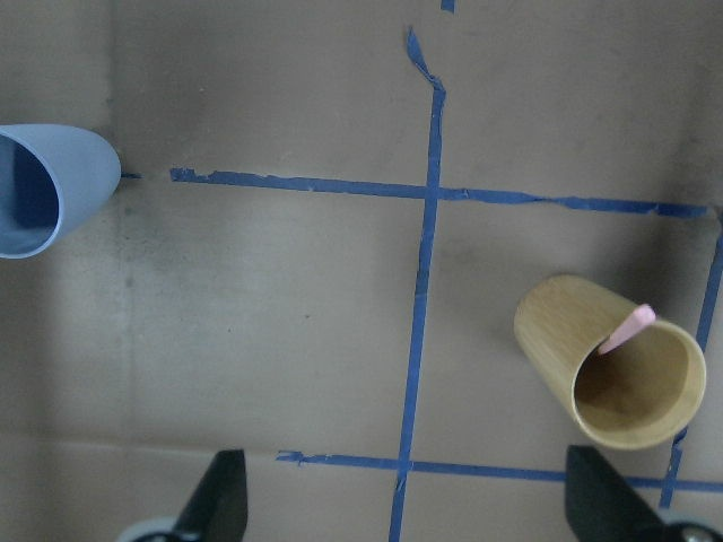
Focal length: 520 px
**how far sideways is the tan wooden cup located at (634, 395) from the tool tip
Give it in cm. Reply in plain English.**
Maybe 17.4 centimetres to the right.

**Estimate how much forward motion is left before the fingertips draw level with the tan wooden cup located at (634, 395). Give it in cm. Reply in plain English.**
19.6 centimetres in the pointing direction.

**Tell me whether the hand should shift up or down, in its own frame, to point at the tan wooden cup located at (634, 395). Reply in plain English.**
It's down in the gripper's frame.

